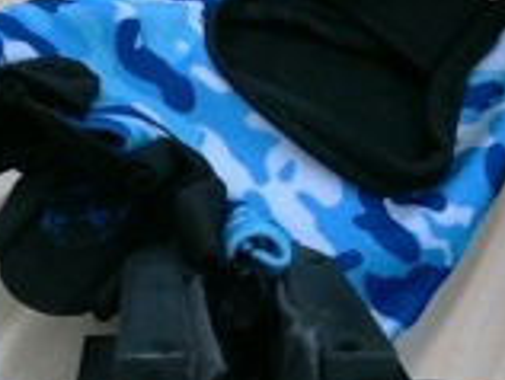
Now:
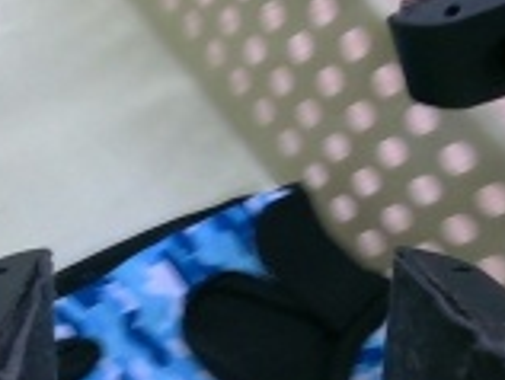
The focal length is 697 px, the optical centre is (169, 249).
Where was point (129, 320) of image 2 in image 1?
moved
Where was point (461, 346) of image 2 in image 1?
on the gripper
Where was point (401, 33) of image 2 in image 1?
moved
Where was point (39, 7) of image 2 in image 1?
out of view
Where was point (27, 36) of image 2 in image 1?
out of view
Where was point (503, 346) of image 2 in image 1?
on the gripper
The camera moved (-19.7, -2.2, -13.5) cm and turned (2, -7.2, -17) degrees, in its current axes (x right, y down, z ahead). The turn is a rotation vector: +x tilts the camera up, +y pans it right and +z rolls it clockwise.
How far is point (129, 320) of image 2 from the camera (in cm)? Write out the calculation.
Match in image 1: it moved, so can't triangulate
Depth: about 19.6 cm
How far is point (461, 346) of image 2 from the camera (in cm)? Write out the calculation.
Match in image 1: it moves with the camera, so can't triangulate
Depth: about 8.2 cm
